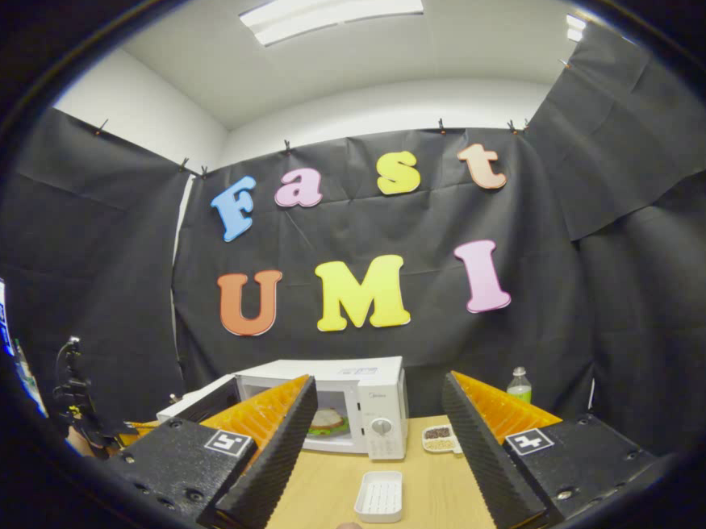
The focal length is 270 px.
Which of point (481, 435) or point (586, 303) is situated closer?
point (481, 435)

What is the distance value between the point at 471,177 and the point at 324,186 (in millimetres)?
656

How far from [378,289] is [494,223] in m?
0.541

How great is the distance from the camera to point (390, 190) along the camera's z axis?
3.462 ft

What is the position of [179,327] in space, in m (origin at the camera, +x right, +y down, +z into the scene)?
(-0.806, 0.315, 0.949)

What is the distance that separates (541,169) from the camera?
2.799 ft

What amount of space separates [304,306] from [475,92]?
218.7 centimetres

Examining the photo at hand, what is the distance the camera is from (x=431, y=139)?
1.076 m

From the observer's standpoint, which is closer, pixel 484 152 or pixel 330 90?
pixel 484 152

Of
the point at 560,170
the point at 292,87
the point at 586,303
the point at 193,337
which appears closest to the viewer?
the point at 586,303

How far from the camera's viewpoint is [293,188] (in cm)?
113.1

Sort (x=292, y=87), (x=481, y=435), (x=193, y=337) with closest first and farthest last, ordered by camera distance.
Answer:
1. (x=481, y=435)
2. (x=193, y=337)
3. (x=292, y=87)

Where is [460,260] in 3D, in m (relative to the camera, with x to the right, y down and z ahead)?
(0.397, -0.021, 0.892)

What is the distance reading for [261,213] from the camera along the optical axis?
1.118 m

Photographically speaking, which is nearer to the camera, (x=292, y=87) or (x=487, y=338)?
(x=487, y=338)

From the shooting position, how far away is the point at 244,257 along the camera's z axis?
1072 millimetres

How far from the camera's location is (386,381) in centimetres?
47.0

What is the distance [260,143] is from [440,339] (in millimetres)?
2100

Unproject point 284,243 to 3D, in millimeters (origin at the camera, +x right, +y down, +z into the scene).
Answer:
(-294, -101, 1068)

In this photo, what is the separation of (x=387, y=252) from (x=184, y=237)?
995 millimetres

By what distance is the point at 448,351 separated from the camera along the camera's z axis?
0.808 m

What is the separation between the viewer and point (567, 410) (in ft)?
1.846

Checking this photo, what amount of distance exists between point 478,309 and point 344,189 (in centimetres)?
79.3
